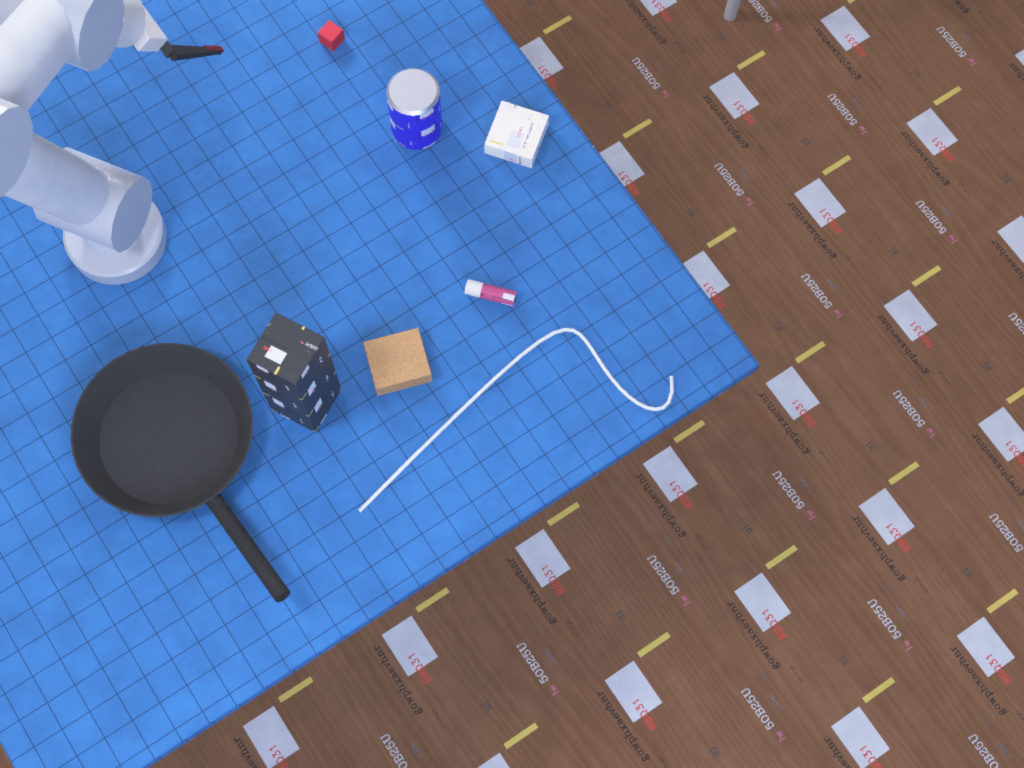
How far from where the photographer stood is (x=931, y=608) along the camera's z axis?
272.4 cm

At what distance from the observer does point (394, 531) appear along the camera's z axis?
1871 mm

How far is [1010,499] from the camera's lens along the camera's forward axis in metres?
2.794

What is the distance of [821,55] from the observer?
3.099 m

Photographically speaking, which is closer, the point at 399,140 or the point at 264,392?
the point at 264,392

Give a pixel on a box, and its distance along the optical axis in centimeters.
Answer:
(516, 134), 202.5 centimeters

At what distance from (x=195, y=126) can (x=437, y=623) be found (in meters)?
1.101

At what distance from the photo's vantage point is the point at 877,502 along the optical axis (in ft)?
9.146

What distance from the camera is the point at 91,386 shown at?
1883 mm

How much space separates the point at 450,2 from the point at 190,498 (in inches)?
32.96

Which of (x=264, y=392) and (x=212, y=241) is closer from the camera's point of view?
(x=264, y=392)

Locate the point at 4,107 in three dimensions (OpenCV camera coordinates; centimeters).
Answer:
(-52.6, -28.7, 146.3)

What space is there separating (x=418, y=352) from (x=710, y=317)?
41.1 cm

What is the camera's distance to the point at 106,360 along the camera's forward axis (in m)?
1.939

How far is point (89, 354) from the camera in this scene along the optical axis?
194.1 cm

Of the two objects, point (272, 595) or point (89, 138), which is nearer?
point (272, 595)

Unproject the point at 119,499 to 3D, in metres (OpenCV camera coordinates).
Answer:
(-0.515, 0.151, 1.851)

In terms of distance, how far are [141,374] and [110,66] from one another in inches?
19.27
